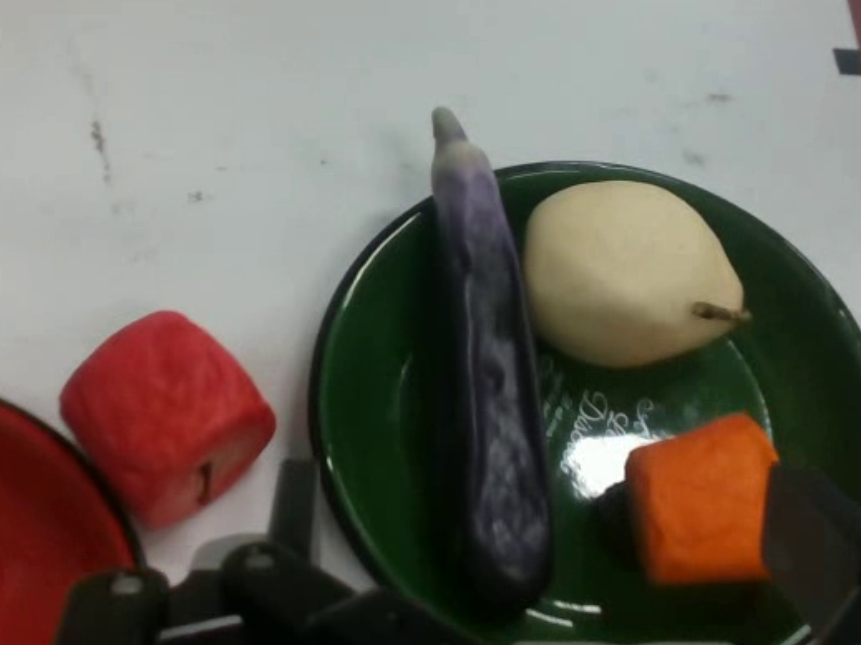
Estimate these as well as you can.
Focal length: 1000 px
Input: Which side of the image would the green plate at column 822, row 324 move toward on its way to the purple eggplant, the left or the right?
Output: left
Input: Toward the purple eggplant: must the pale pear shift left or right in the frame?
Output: left
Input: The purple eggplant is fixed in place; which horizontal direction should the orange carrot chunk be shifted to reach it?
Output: left
